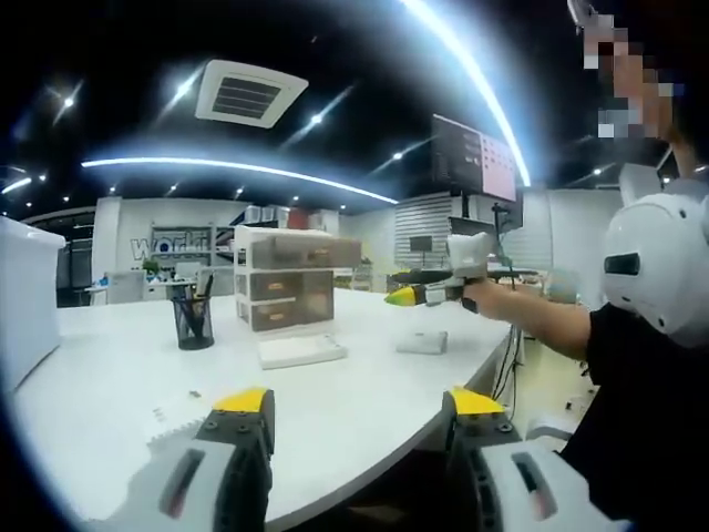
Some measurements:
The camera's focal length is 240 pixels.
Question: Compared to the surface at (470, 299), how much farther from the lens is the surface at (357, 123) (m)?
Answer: Depth difference is 2.24 metres.

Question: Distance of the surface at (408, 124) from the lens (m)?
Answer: About 2.61 metres.

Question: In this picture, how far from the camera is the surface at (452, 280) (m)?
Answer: I'd say 0.36 metres.

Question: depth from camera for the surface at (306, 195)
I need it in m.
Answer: The depth is 5.29 metres.

